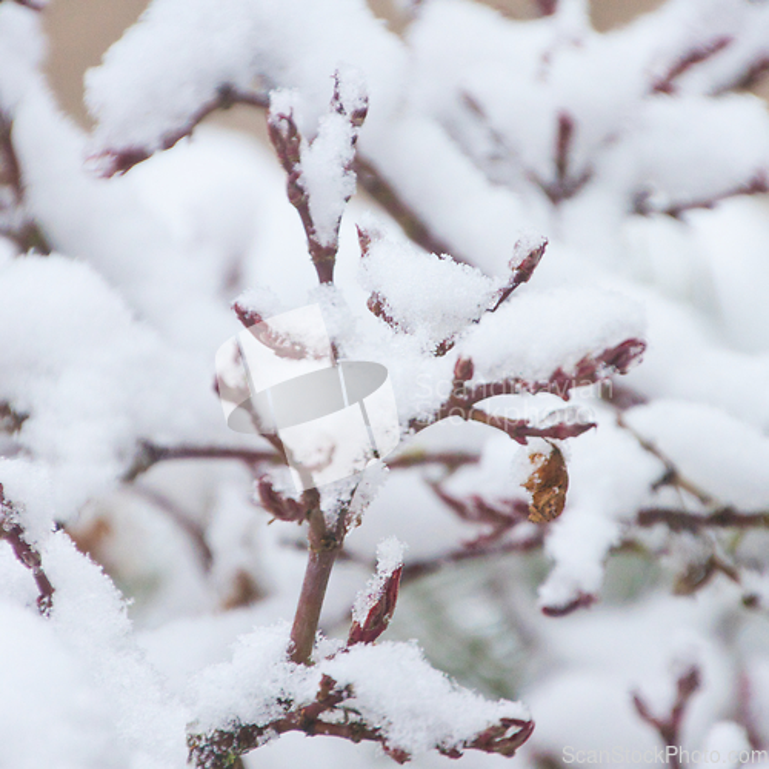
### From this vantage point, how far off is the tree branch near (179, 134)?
Roughly 23.8 centimeters.

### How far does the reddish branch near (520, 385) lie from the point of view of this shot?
Its depth is about 15.6 centimeters.

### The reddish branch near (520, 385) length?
Looks like 4.0 centimeters.

